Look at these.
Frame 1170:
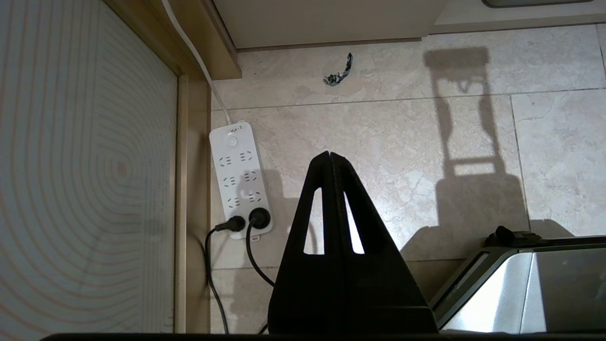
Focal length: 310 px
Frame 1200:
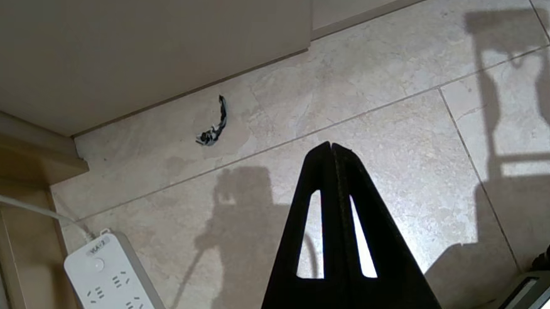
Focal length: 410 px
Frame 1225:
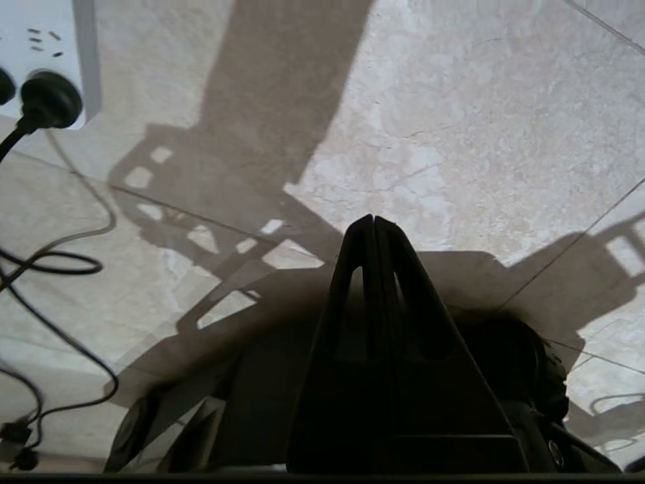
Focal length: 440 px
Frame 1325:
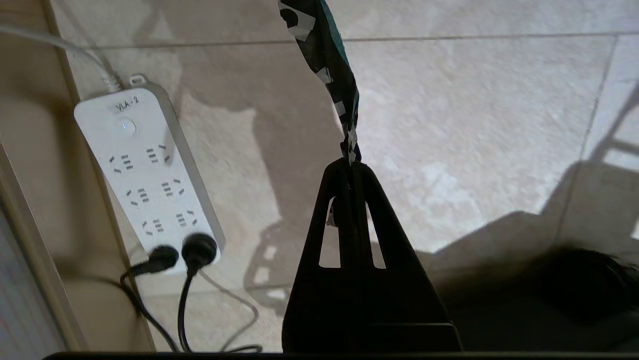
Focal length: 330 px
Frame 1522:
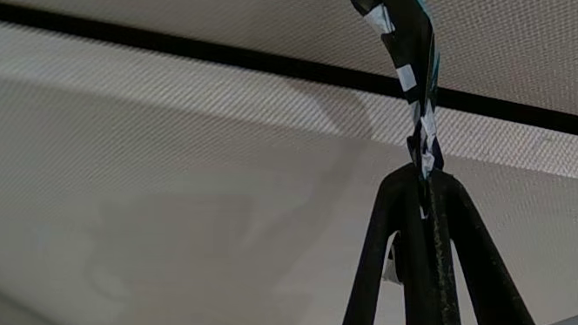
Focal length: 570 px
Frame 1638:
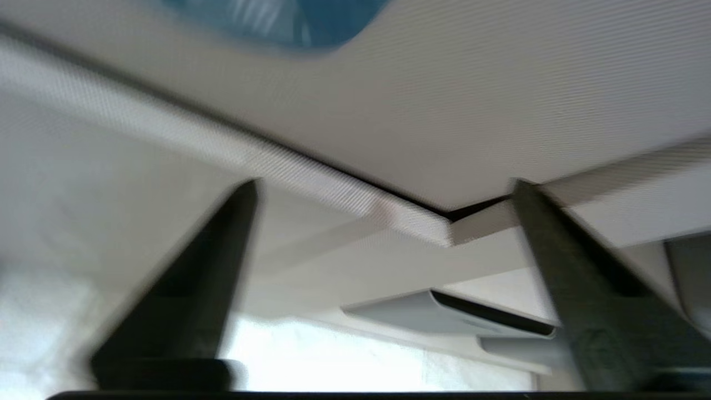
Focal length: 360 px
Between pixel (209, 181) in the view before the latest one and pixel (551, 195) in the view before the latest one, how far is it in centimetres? 11.6 cm.
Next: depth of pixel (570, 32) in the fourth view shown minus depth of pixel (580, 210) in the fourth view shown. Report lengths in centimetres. -10.5 cm.
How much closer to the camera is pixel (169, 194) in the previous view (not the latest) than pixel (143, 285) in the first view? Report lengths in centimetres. 18.3 cm.
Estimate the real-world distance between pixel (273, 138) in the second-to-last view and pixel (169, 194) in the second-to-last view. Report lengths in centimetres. 7.1 cm.
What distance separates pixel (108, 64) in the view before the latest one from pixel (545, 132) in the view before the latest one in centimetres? 12.2 cm.
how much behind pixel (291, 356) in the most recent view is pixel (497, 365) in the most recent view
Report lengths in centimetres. 19.5 cm.
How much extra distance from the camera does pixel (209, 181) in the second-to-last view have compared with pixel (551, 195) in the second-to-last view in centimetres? 3.8 cm.
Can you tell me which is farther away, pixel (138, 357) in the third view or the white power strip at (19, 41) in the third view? Pixel (138, 357) in the third view.
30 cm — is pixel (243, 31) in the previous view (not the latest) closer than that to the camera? Yep.
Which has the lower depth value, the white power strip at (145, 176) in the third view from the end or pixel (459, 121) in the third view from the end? The white power strip at (145, 176) in the third view from the end.
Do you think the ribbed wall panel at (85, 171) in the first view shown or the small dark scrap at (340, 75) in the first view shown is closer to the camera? The ribbed wall panel.
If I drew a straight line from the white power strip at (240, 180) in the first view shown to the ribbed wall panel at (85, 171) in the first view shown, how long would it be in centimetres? 29.3 cm.
